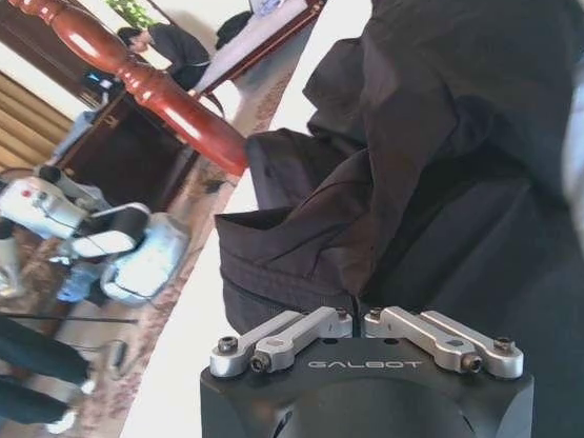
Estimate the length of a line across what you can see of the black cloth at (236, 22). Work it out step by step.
Actual span ~ 42.6 cm
Edge pixels: (217, 40), (250, 11)
Span in the image = sqrt((250 - 217)**2 + (40 - 11)**2) = 44 px
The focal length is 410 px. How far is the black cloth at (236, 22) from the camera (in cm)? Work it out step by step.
Distance from the camera = focal length * actual span / span in the image = 410 * 42.6 / 44 = 397.0 cm
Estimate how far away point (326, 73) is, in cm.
50.6
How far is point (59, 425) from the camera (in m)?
2.239
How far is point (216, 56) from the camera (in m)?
3.894
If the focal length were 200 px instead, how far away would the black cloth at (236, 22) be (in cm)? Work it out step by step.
Distance from the camera = focal length * actual span / span in the image = 200 * 42.6 / 44 = 193.6 cm
